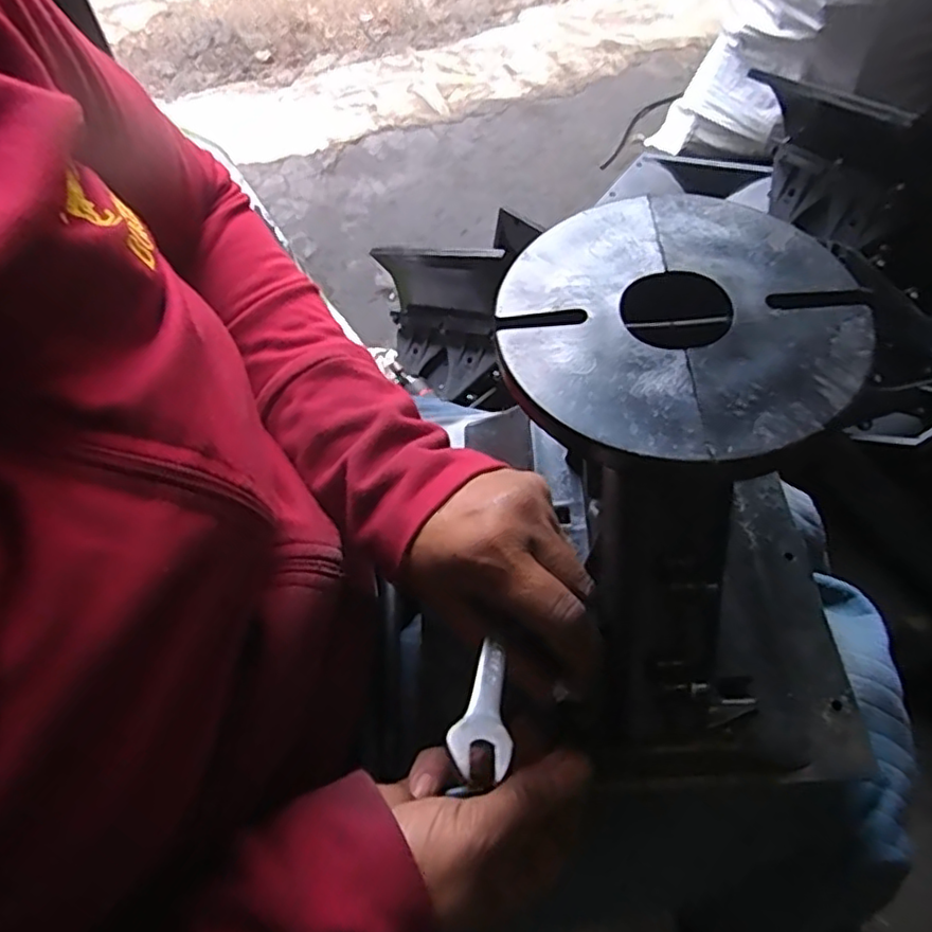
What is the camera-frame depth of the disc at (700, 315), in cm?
21.6
